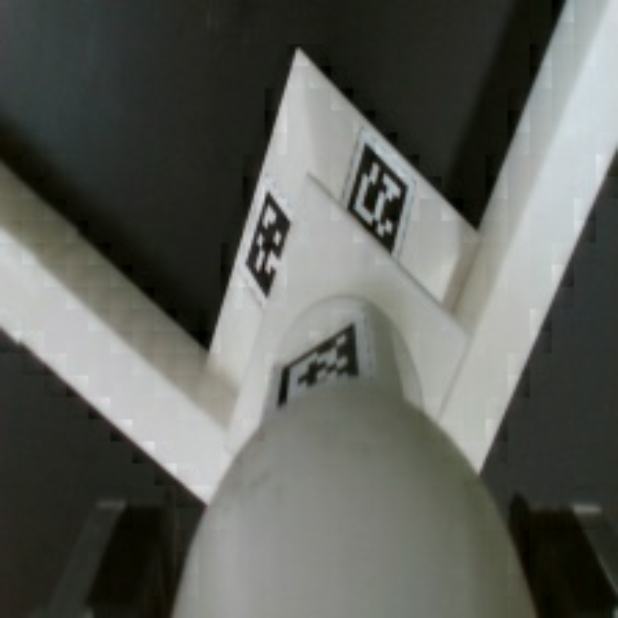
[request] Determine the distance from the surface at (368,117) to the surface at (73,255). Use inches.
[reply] It's about 4.9 in.
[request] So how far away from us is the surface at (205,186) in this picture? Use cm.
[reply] I'd estimate 18.7 cm.
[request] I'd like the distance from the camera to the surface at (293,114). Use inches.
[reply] Its depth is about 6.7 in.
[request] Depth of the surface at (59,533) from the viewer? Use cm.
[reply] Estimated at 21.7 cm.
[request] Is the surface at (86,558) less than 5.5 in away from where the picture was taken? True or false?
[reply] True.
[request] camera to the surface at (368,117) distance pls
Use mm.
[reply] About 180 mm from the camera.
